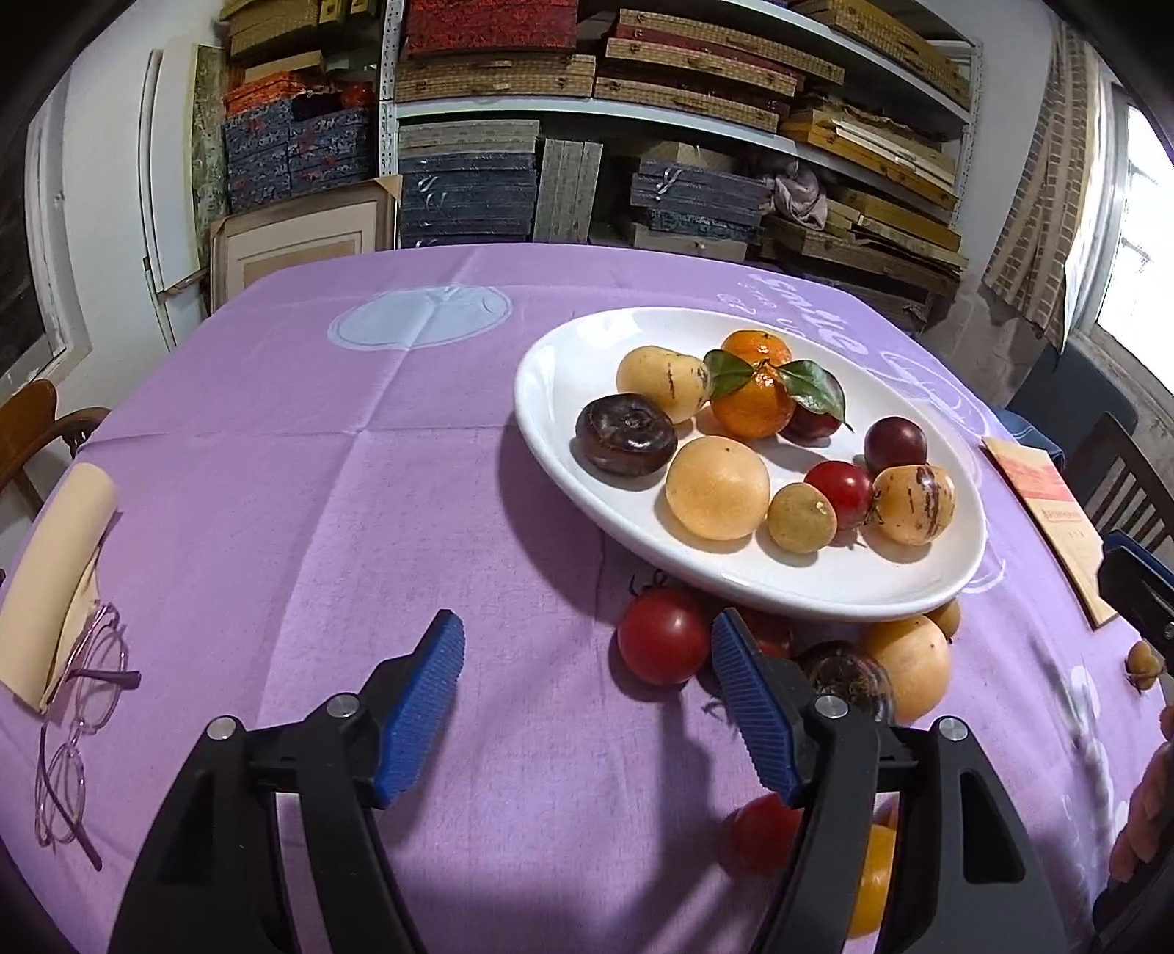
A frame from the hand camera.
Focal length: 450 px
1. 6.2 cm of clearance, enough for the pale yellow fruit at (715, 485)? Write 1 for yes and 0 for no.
1
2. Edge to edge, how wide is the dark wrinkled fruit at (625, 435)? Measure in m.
0.042 m
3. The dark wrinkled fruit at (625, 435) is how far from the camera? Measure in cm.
18.4 cm
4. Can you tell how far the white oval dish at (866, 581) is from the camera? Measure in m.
0.165 m
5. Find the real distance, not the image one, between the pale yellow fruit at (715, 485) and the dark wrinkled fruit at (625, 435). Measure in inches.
1.8 in
